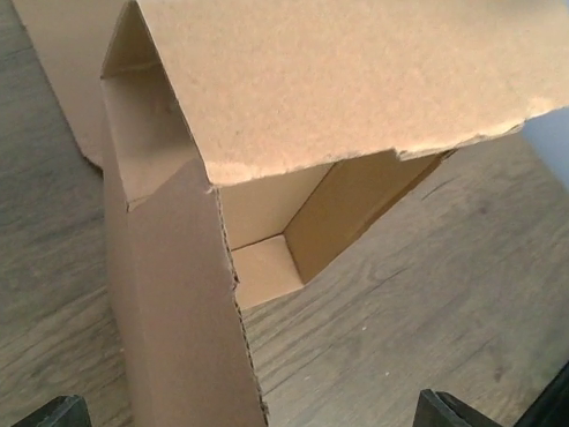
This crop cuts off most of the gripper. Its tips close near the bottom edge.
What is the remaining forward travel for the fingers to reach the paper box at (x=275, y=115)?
5.3 centimeters ahead.

